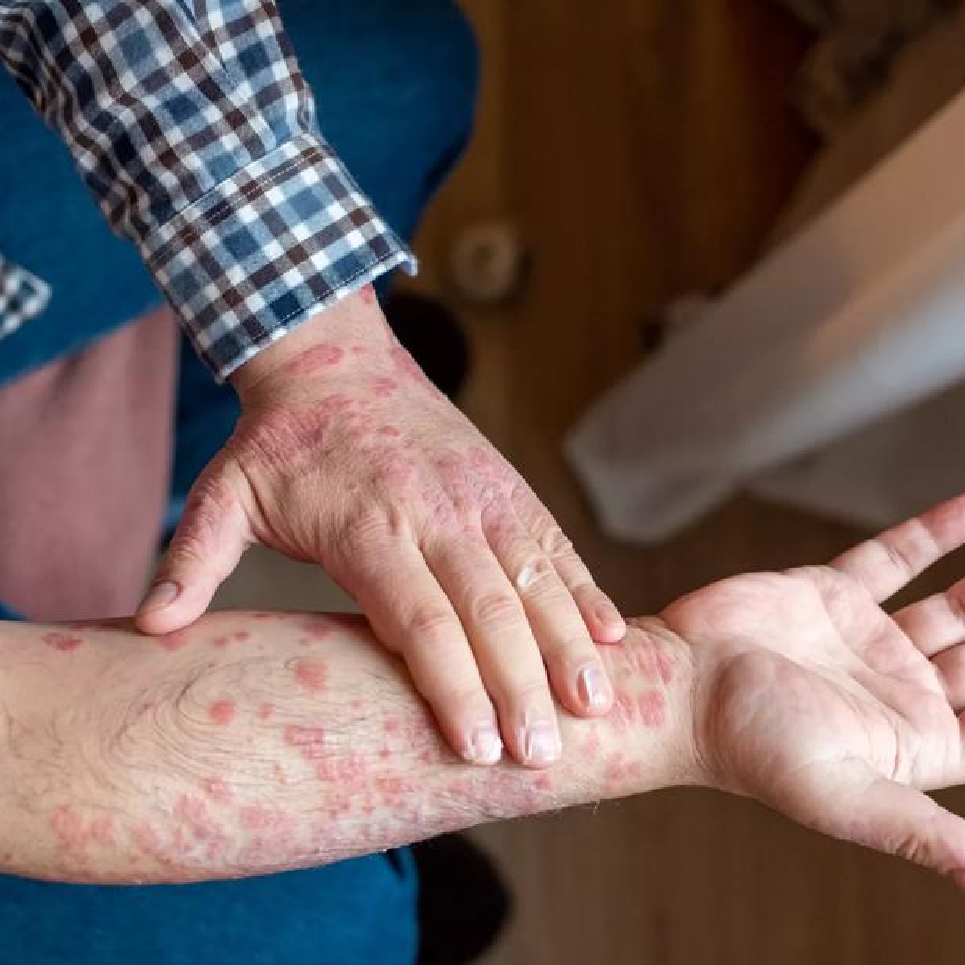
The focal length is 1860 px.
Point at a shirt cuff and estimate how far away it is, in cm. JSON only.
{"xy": [270, 252], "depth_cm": 80.1}
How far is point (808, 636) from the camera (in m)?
0.79
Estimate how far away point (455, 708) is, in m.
0.73
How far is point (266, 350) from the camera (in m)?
0.81
